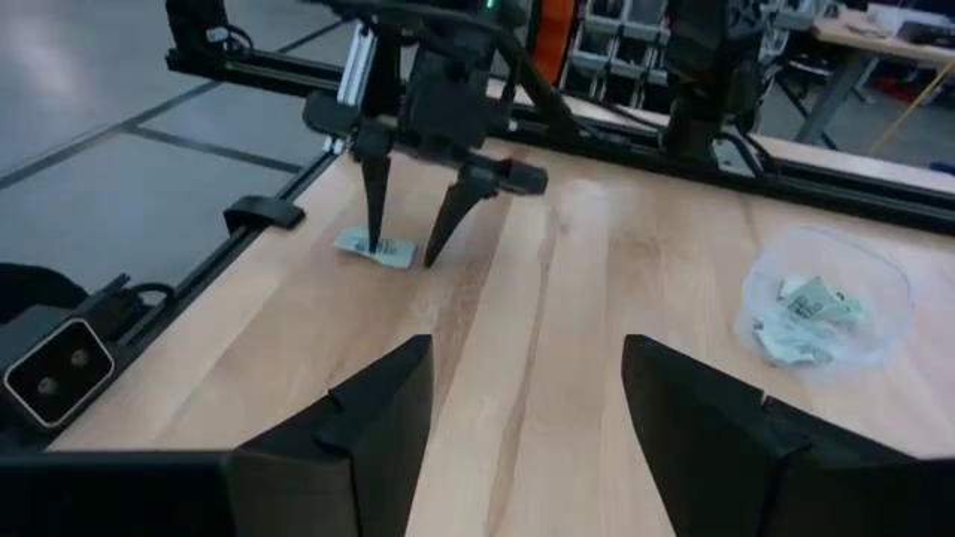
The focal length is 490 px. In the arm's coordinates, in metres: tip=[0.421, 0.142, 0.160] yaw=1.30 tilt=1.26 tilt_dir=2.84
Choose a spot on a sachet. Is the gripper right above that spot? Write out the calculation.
Sachet: pixel (397, 254)
Going straight down, the gripper lands: below the image
Gap right in the image: about -0.062 m
Gap up in the image: about 0.235 m
Image right, in the arm's axes = (cos(yaw), sin(yaw)) = (cos(1.30), sin(1.30)) = (0.267, 0.964)
Image up, in the arm's axes = (-sin(yaw), cos(yaw)) = (-0.964, 0.267)
Move = gap right * image right + gap up * image up = -0.062 * (0.267, 0.964) + 0.235 * (-0.964, 0.267) = (-0.243, 0.003) m
New position = tip + move = (0.421, 0.142) + (-0.243, 0.003) = (0.178, 0.145) m
Length of the move = sqrt((-0.243)^2 + 0.003^2) = 0.243 m
Lined up (within 0.02 m)? 0.243 >= 0.02, so no
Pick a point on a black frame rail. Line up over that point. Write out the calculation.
Black frame rail: pixel (200, 281)
Going straight down, the gripper lands: below the image
Gap right in the image: about -0.194 m
Gap up in the image: about 0.187 m
Image right, in the arm's axes = (cos(yaw), sin(yaw)) = (cos(1.30), sin(1.30)) = (0.267, 0.964)
Image up, in the arm's axes = (-sin(yaw), cos(yaw)) = (-0.964, 0.267)
Move = gap right * image right + gap up * image up = -0.194 * (0.267, 0.964) + 0.187 * (-0.964, 0.267) = (-0.232, -0.137) m
New position = tip + move = (0.421, 0.142) + (-0.232, -0.137) = (0.189, 0.005) m
Length of the move = sqrt((-0.232)^2 + (-0.137)^2) = 0.269 m
Lined up to begin with (within 0.02 m)? 0.269 >= 0.02, so no
